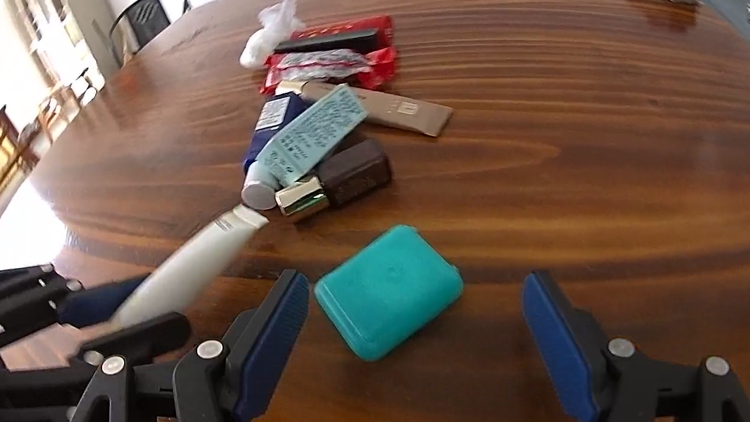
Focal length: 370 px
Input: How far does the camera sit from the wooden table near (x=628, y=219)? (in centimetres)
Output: Approximately 15.3 centimetres.
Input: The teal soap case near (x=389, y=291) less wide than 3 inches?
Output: Yep.
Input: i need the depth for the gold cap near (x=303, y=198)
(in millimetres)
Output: Approximately 172 millimetres.
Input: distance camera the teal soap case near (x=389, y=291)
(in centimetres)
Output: Approximately 13.2 centimetres.
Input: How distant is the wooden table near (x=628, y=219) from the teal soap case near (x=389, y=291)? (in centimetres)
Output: Approximately 11.6 centimetres.
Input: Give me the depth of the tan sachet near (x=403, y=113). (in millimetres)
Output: Approximately 220 millimetres.
